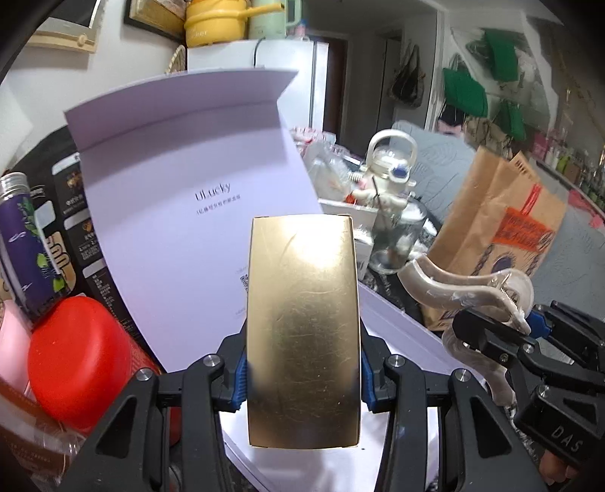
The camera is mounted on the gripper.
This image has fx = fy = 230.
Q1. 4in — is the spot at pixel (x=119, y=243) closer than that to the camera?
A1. nope

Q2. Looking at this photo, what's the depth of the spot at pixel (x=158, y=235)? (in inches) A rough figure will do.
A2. Around 6in.

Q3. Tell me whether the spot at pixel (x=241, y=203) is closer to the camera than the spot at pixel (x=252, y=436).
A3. nope

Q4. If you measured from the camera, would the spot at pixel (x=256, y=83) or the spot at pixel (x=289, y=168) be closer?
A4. Looks like the spot at pixel (x=256, y=83).

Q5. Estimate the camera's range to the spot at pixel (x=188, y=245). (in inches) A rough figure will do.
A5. 7in.

